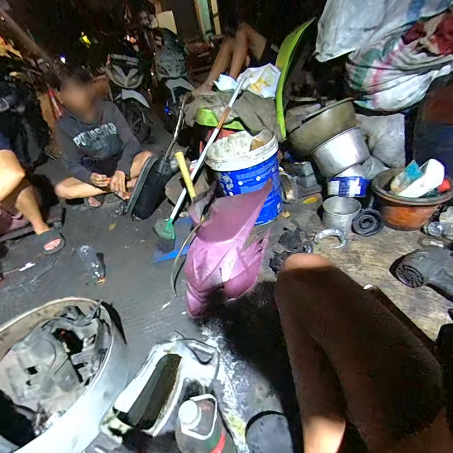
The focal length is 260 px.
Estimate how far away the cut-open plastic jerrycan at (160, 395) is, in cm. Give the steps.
Edges: (193, 339), (121, 440)
True size: about 33.4 cm
Apparent size = sqrt((193 - 121)^2 + (440 - 339)^2) = 124 px
Distance = focal length * true size / apparent size = 260 * 33.4 / 124 = 70.0 cm
